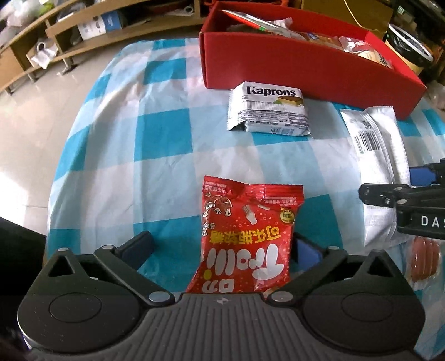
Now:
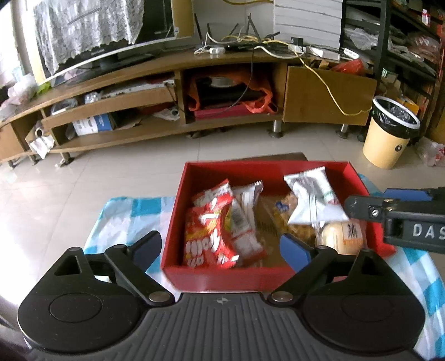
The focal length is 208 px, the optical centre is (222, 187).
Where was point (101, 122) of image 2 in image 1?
[109, 22]
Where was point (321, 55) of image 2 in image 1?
out of view
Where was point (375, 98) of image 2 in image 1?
[390, 24]
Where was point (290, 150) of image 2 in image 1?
hidden
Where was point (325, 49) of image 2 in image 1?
out of view
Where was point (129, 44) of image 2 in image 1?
out of view
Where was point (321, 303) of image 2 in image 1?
on the gripper
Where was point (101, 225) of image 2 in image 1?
[118, 60]
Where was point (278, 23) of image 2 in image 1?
out of view
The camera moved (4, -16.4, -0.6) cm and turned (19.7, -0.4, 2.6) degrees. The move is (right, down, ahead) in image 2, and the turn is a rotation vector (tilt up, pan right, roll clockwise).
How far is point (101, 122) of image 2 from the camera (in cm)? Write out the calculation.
Match in image 1: (109, 22)
Lens distortion: too large to triangulate
Depth by eye ≈ 80.4 cm
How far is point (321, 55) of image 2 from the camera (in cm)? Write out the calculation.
Match in image 1: out of view, so can't triangulate
Depth by eye ≈ 67.1 cm
